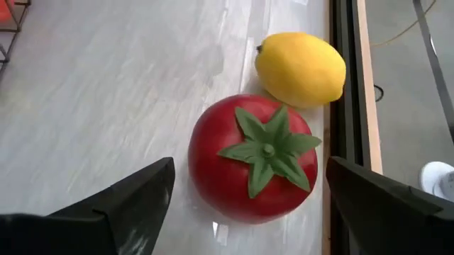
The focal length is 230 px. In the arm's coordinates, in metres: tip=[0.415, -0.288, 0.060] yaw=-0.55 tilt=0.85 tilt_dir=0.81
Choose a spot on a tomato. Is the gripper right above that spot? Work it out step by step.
Tomato: pixel (220, 173)
Spot straight below the gripper: (252, 168)
Offset right in the picture ~ -0.015 m
Offset up in the picture ~ -0.004 m
Picture right, in the arm's axes = (cos(yaw), sin(yaw)) = (cos(-0.55), sin(-0.55)) = (0.853, -0.523)
Picture up, in the arm's axes = (-sin(yaw), cos(yaw)) = (0.523, 0.853)
Move = offset right * picture right + offset up * picture up = -0.015 * (0.853, -0.523) + (-0.004) * (0.523, 0.853) = (-0.015, 0.004) m
Goal = tip + move = (0.415, -0.288) + (-0.015, 0.004) = (0.400, -0.284) m
Length of the move = sqrt((-0.015)**2 + 0.004**2) = 0.016 m
Lined up (within 0.02 m)? 0.016 < 0.02, so yes
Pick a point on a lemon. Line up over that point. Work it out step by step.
Lemon: pixel (300, 64)
Spot straight below the gripper: (252, 168)
Offset right in the picture ~ 0.039 m
Offset up in the picture ~ 0.078 m
Picture right, in the arm's axes = (cos(yaw), sin(yaw)) = (cos(-0.55), sin(-0.55)) = (0.853, -0.523)
Picture up, in the arm's axes = (-sin(yaw), cos(yaw)) = (0.523, 0.853)
Move = offset right * picture right + offset up * picture up = 0.039 * (0.853, -0.523) + 0.078 * (0.523, 0.853) = (0.074, 0.046) m
Goal = tip + move = (0.415, -0.288) + (0.074, 0.046) = (0.489, -0.242) m
Length of the move = sqrt(0.074**2 + 0.046**2) = 0.087 m
Already lined up (within 0.02 m)? 0.087 >= 0.02, so no
